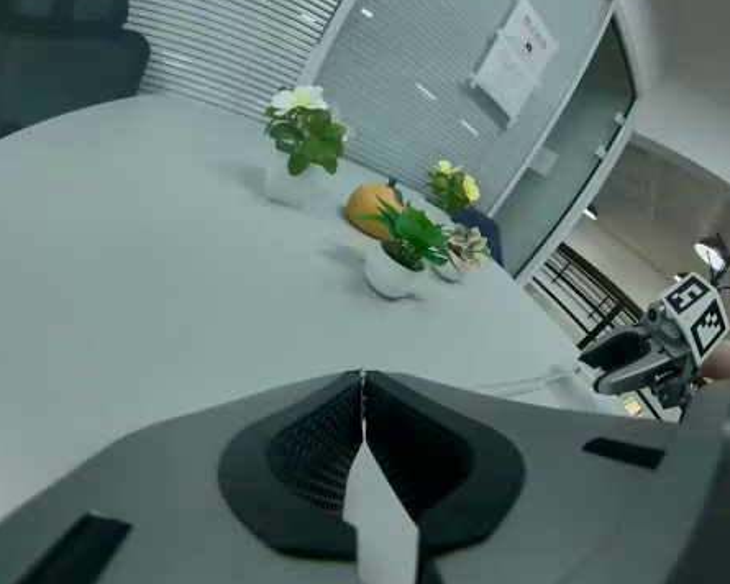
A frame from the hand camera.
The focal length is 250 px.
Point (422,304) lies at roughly 0.29m from the camera.
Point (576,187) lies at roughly 1.49m from the camera.
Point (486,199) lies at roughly 1.16m from the camera.
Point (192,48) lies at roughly 0.39m from the camera.
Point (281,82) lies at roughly 0.55m from the camera.
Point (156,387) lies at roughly 0.10m from the camera.
